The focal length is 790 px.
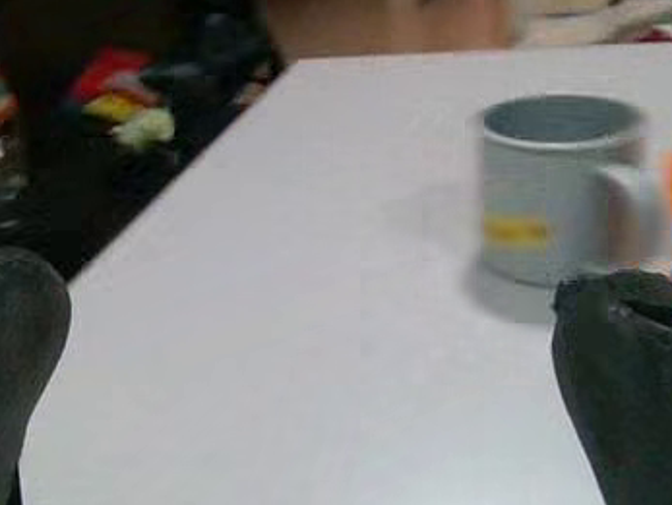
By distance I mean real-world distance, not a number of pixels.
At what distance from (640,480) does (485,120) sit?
351 mm

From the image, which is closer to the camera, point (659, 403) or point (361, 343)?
point (659, 403)

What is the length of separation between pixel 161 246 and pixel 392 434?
22.3 centimetres

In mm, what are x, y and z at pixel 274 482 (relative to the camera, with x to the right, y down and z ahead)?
(-24, 89, 305)

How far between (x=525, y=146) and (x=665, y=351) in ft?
0.975

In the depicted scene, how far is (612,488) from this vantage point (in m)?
0.092

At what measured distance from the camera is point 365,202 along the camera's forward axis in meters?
0.512

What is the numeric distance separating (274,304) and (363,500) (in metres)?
0.143

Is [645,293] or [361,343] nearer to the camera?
[645,293]

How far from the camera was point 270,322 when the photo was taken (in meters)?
0.400

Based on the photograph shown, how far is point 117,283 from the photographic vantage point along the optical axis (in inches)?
17.67

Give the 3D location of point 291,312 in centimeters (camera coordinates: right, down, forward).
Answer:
(-2.3, 3.1, 40.8)

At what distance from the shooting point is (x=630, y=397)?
0.281ft

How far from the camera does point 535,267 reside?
1.303 feet

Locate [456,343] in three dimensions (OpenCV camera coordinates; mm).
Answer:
(54, 42, 373)

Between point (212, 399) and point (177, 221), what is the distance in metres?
0.193

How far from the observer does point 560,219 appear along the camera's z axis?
382 mm

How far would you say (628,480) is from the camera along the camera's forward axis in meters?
0.088

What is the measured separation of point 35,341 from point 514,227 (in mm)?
327

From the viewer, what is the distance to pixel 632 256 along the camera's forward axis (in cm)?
37.3

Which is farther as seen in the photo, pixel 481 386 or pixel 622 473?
pixel 481 386
